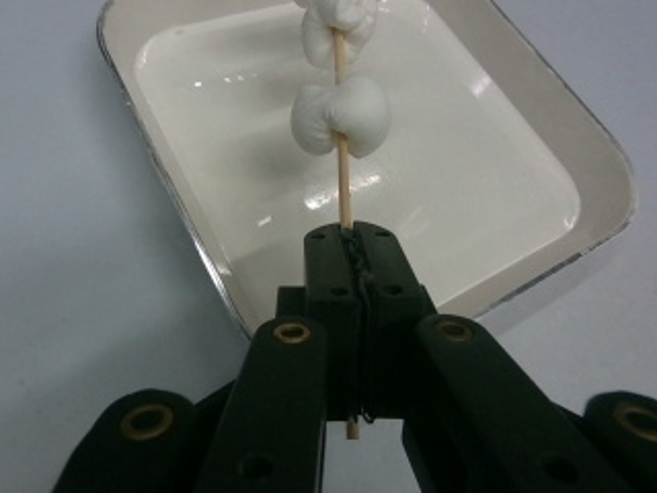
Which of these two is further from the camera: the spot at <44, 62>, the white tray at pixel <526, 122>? the white tray at pixel <526, 122>
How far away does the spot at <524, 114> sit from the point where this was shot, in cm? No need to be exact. 18 centimetres
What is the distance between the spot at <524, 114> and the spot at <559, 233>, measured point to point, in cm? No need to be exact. 5 centimetres
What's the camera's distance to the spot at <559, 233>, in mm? 164 millimetres
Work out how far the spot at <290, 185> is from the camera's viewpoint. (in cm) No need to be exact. 15 centimetres
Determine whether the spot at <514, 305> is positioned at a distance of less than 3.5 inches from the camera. no
